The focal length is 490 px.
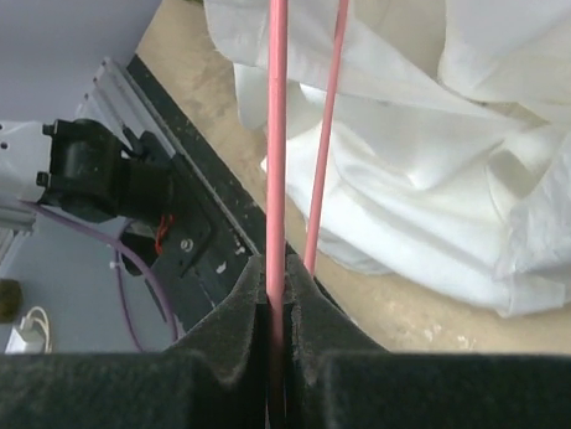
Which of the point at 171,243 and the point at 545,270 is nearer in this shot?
the point at 545,270

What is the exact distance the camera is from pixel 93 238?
651 mm

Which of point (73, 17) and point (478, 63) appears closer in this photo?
point (478, 63)

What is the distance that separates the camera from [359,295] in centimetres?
37.9

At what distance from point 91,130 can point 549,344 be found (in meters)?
0.41

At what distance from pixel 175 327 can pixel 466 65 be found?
381 mm

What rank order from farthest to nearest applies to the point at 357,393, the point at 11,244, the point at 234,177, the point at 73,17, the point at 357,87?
1. the point at 11,244
2. the point at 73,17
3. the point at 234,177
4. the point at 357,87
5. the point at 357,393

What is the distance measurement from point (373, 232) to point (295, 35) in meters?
0.15

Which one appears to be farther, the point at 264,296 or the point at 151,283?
the point at 151,283

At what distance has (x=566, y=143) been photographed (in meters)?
0.21

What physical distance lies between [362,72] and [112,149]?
12.21 inches

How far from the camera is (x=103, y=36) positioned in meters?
0.70

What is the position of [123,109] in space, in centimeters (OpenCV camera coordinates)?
(-22.6, -14.5, 67.1)

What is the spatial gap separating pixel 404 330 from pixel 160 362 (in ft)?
1.10

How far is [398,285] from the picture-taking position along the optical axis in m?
0.36

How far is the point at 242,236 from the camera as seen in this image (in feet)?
1.57

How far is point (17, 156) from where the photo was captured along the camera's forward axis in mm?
410

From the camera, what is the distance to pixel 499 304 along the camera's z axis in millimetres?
278

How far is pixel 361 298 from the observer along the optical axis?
1.240ft

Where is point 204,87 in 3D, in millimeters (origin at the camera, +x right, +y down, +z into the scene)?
(-93, -147, 560)

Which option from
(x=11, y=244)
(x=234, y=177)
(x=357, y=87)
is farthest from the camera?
(x=11, y=244)

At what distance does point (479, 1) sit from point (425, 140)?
3.23 inches

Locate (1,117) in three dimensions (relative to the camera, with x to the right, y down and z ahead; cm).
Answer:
(-41.6, -14.2, 70.0)
